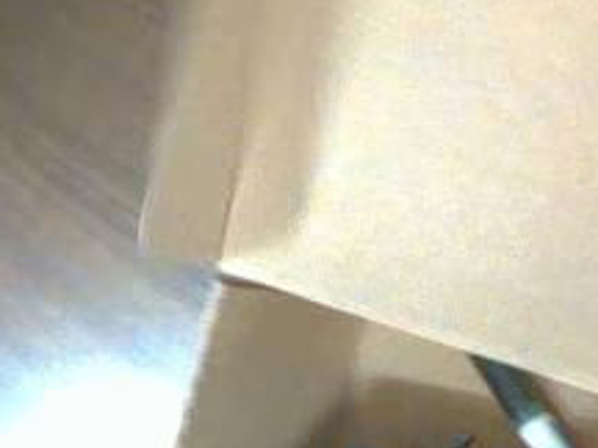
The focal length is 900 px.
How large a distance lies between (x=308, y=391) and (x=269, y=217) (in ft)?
0.301

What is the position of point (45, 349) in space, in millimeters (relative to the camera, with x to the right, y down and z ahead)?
(-139, 71, 552)

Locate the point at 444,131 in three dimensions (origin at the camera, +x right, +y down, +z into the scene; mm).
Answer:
(50, -32, 305)

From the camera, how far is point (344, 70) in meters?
0.329

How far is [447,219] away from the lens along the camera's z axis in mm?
300

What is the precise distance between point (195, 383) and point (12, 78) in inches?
13.02

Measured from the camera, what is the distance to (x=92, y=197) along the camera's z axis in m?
0.546

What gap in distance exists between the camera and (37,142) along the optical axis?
0.582 metres

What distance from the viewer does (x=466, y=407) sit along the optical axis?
38.2 cm

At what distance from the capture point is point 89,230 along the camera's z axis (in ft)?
1.782

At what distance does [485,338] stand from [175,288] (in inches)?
9.61

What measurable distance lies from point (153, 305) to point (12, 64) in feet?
0.674

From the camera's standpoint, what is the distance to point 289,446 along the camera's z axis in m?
0.386

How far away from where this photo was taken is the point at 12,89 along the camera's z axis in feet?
1.985

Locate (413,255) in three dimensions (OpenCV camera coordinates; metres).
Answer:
(0.040, 0.011, 0.304)

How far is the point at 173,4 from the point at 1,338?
0.223 metres

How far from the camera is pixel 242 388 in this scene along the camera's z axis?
36.5 centimetres
